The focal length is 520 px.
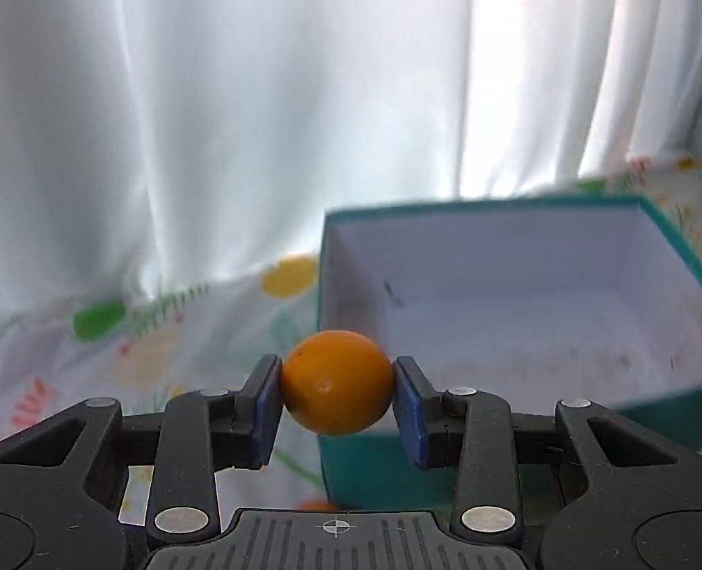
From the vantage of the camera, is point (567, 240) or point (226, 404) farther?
point (567, 240)

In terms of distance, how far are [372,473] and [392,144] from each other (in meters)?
0.313

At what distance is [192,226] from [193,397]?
14.98 inches

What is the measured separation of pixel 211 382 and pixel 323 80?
0.891ft

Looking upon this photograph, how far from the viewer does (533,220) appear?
419 millimetres

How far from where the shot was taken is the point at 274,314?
479mm

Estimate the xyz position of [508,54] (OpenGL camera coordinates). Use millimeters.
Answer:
(155, 220, -452)

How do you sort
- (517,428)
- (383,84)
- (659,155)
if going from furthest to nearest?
(659,155), (383,84), (517,428)

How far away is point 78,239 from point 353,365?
1.252 ft

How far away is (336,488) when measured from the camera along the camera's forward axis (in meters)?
0.309

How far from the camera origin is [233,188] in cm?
45.1

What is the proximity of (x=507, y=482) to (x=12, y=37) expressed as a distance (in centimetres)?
39.8

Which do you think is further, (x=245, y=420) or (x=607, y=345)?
(x=607, y=345)

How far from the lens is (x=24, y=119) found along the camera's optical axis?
0.327 m

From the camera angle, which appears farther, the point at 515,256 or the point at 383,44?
the point at 515,256

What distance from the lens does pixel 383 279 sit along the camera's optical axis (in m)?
0.458

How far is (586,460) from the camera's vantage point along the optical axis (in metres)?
0.076

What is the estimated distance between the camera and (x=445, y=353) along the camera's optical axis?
43.2 cm

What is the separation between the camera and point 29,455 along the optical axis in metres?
0.076

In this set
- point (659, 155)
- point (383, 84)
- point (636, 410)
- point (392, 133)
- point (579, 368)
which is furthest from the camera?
point (659, 155)

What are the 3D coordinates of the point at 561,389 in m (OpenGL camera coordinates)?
(0.171, -0.087, -0.392)

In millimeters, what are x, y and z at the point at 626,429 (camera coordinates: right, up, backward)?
(51, -28, -84)

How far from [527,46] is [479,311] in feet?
0.858
